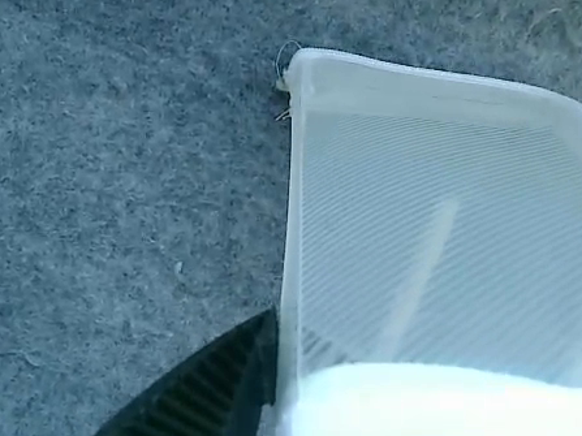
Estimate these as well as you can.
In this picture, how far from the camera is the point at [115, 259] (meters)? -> Close to 0.264 m.
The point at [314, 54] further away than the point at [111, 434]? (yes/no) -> Yes
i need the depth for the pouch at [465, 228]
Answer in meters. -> Approximately 0.251 m.
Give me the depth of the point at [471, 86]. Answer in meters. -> That's 0.261 m.
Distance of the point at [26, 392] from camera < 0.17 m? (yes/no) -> No
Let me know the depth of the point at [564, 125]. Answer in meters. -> That's 0.264 m.
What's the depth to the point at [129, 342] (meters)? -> Somewhere near 0.267 m.
